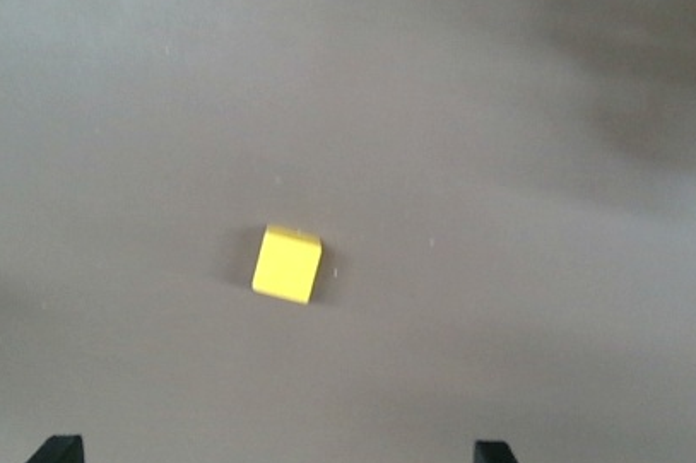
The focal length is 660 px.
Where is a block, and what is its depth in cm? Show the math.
Location: (289, 262)
Edges: (279, 298), (296, 230)
Size in the image = √((296 − 279)² + (298 − 230)²) = 70 px
Real size ≈ 6.0 cm
Depth = focal length × real size ÷ size in the image = 660 × 6.0 ÷ 70 = 56.6 cm
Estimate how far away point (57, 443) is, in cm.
14.4
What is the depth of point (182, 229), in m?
0.608
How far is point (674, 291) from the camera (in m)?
0.617
